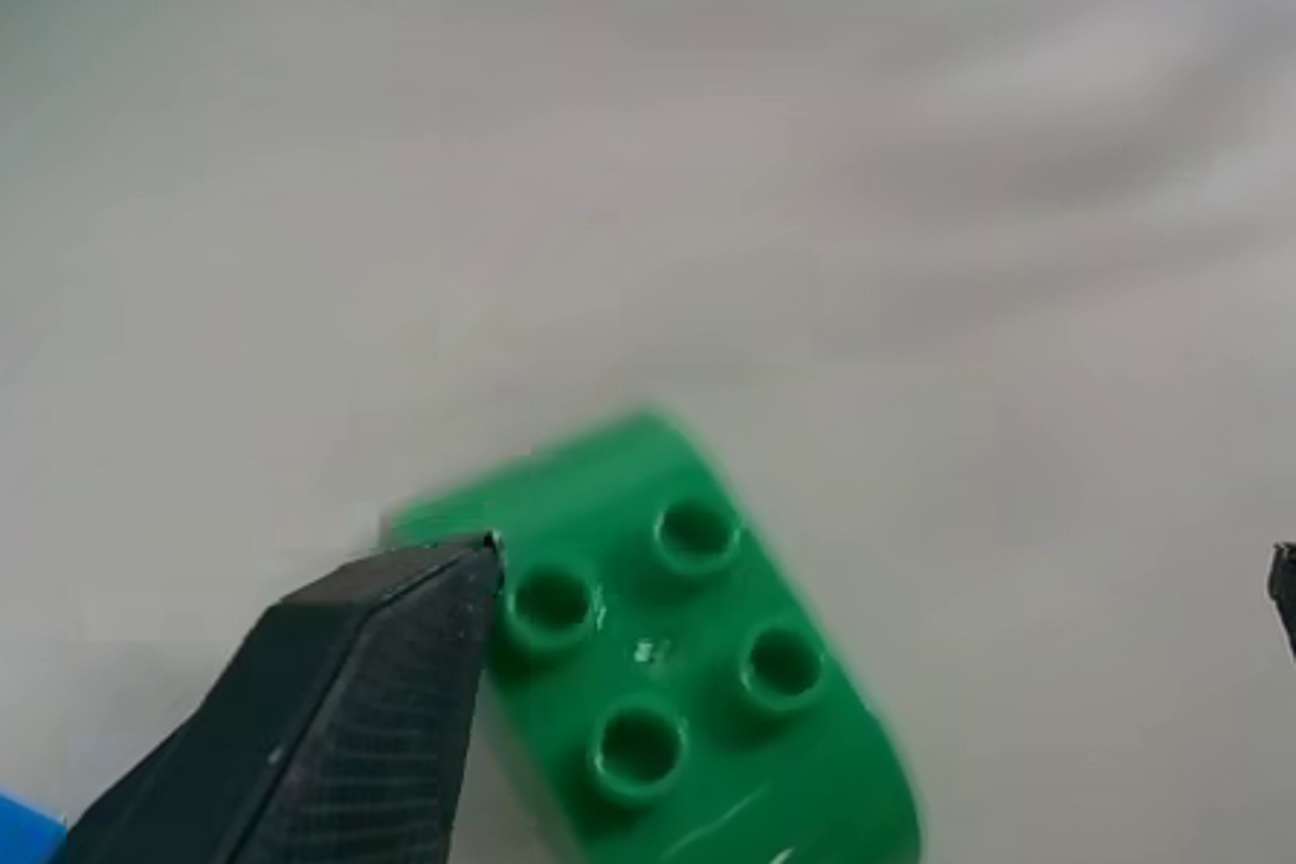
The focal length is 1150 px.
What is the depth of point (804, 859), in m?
0.109
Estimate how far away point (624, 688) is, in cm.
11.1
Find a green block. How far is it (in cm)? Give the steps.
Pixel: (714, 769)
Endpoints: (532, 780), (813, 624)
Apparent size = √((813 − 532)² + (780 − 624)²) = 321 px
Actual size ≈ 3.1 cm
Distance from the camera = focal length × actual size / apparent size = 1150 × 3.1 / 321 = 11.1 cm
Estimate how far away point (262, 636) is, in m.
0.072
